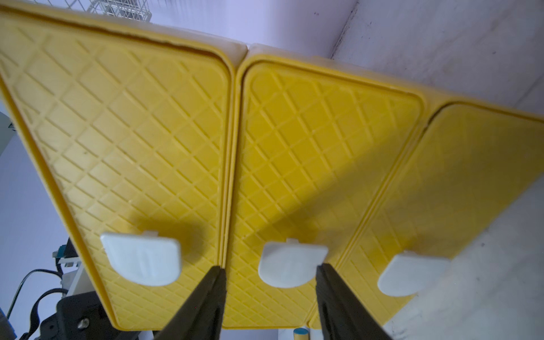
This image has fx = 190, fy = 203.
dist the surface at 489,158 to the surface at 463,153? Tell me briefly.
Somewhere around 1.3 cm.
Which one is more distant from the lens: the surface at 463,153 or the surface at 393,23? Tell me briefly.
Farther: the surface at 393,23
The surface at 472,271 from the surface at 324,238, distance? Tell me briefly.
approx 10.1 cm
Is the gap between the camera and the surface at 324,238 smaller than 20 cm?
Yep.
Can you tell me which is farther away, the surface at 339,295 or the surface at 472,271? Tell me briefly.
The surface at 472,271, I'd say.
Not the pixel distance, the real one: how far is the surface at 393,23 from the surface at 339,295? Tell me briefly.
Looks like 26.1 cm.
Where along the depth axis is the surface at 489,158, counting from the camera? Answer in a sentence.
The depth is 8.3 cm.
